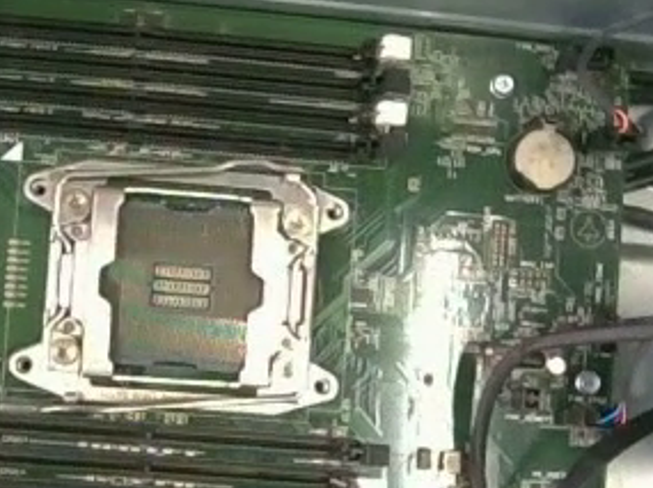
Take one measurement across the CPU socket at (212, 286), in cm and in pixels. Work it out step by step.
Physical size ≈ 8.4 cm
Edges: (49, 281), (312, 290)
Apparent size = √((312 − 49)² + (290 − 281)²) = 263 px
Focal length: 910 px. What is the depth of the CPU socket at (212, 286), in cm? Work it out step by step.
Distance = focal length × physical size / apparent size = 910 × 8.4 / 263 = 29.1 cm
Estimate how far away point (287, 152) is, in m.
0.291
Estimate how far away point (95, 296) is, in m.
0.282
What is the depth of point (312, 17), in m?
0.294
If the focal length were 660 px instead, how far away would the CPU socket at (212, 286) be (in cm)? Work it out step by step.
Distance = focal length × physical size / apparent size = 660 × 8.4 / 263 = 21.1 cm
